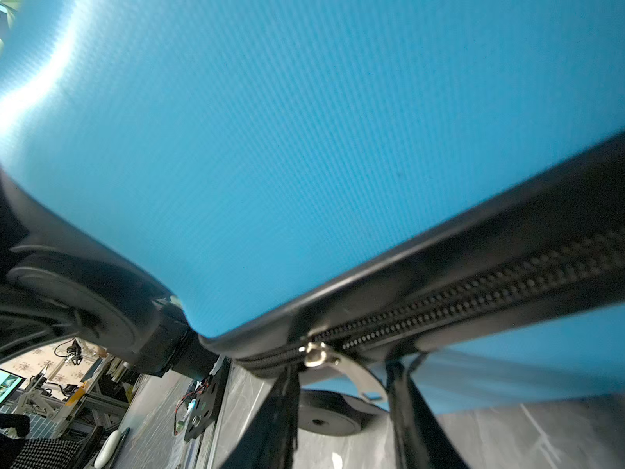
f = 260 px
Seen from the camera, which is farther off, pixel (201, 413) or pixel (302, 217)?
I think pixel (201, 413).
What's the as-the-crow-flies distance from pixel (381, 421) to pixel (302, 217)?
It's about 19 cm.
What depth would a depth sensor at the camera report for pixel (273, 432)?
7 cm.
